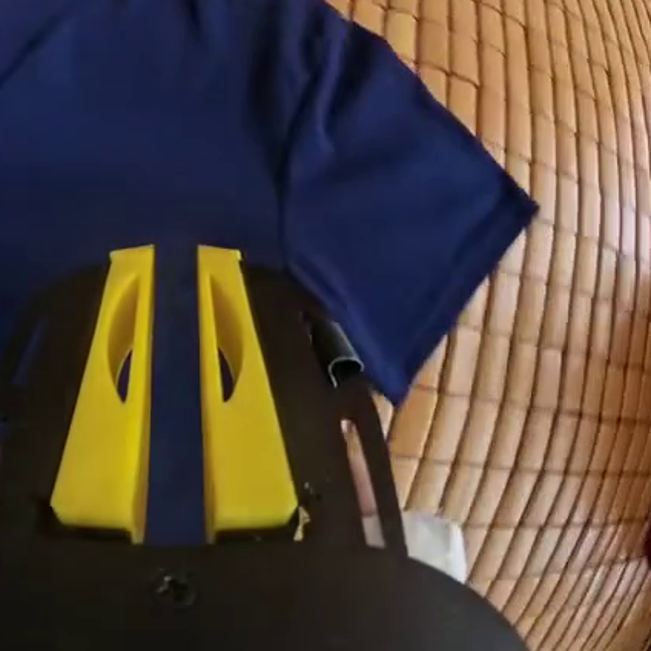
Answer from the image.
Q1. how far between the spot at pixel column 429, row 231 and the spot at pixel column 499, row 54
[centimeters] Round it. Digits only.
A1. 15

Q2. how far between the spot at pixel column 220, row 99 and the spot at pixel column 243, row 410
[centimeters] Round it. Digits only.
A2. 20

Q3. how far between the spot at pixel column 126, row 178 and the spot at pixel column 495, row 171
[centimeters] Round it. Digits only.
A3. 22

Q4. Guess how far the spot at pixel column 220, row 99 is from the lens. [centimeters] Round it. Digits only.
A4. 21

